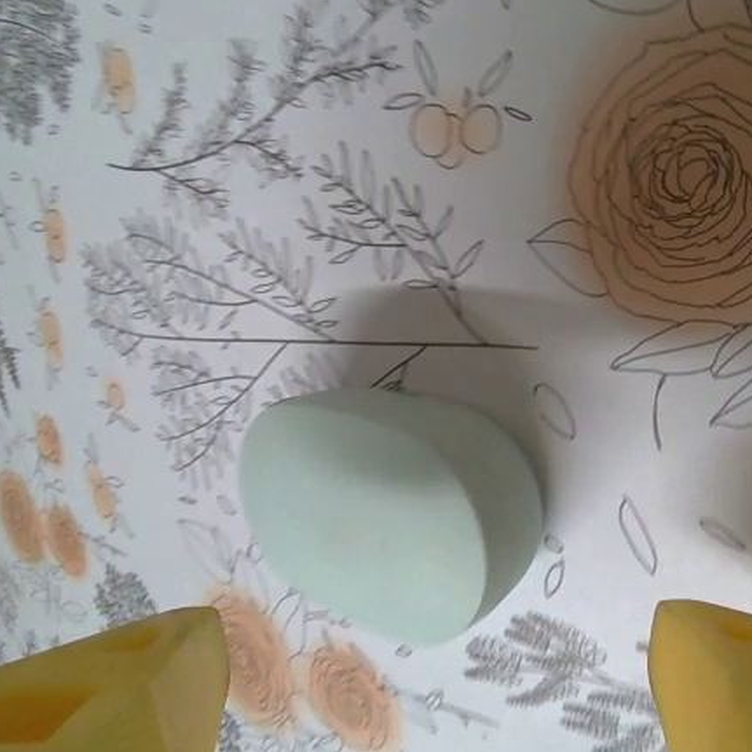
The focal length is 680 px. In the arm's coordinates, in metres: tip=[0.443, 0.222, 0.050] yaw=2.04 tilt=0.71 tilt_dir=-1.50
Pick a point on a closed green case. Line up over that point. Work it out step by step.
Closed green case: pixel (391, 513)
Spot straight below the gripper: (504, 588)
Gap right in the image ≈ -0.017 m
Gap up in the image ≈ 0.011 m
Image right, in the arm's axes = (cos(yaw), sin(yaw)) = (cos(2.04), sin(2.04)) = (-0.452, 0.892)
Image up, in the arm's axes = (-sin(yaw), cos(yaw)) = (-0.892, -0.452)
Move = gap right × image right + gap up × image up = -0.017 × (-0.452, 0.892) + 0.011 × (-0.892, -0.452) = (-0.002, -0.020) m
New position = tip + move = (0.443, 0.222) + (-0.002, -0.020) = (0.441, 0.202) m
Distance to move = √((-0.002)² + (-0.020)²) = 0.02010 m
Lined up before moving (within 0.02 m)? 0.02010 ≥ 0.02, so no
